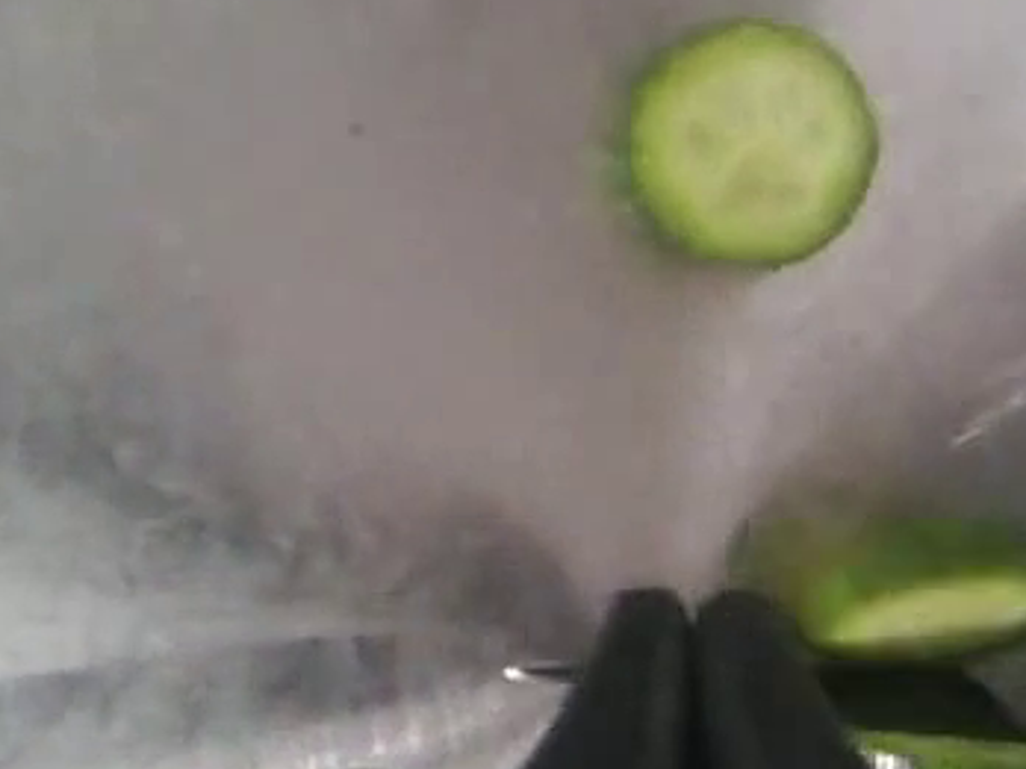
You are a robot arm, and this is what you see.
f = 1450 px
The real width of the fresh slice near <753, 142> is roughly 2.7 cm.
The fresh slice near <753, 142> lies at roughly 15.2 cm from the camera.
